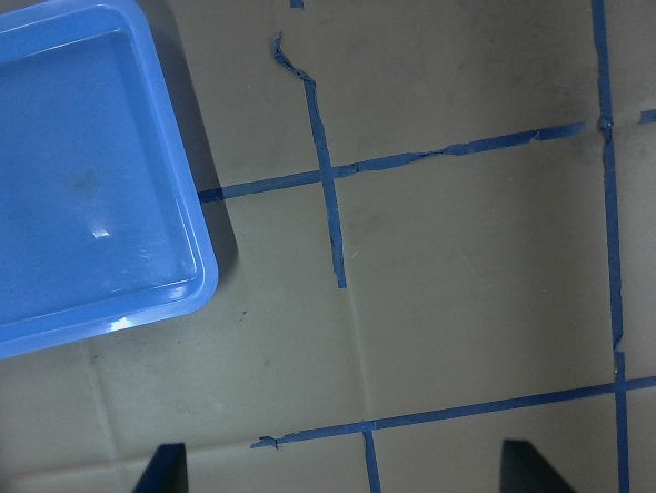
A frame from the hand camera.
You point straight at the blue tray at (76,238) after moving 8.5 inches left and 2.2 inches up.
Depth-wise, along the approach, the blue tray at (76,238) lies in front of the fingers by 12.0 inches.
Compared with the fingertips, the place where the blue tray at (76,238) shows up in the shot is higher.
